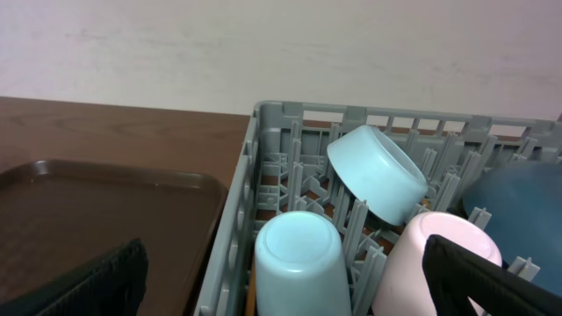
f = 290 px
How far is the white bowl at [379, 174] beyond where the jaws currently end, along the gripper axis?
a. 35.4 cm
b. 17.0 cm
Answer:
b
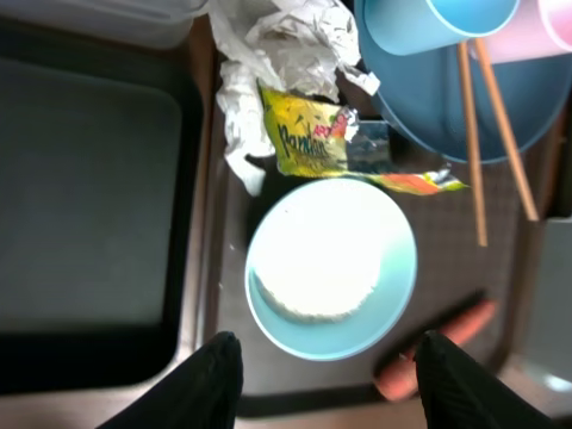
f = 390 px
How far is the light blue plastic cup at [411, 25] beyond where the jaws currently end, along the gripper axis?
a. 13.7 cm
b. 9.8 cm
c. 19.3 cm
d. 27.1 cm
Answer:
c
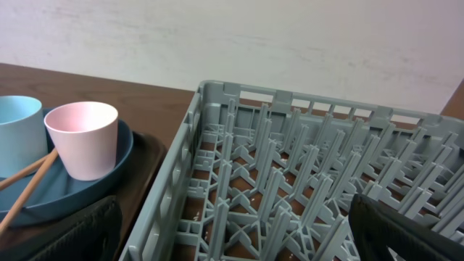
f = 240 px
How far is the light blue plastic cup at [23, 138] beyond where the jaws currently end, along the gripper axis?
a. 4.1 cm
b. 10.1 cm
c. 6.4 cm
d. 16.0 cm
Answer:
d
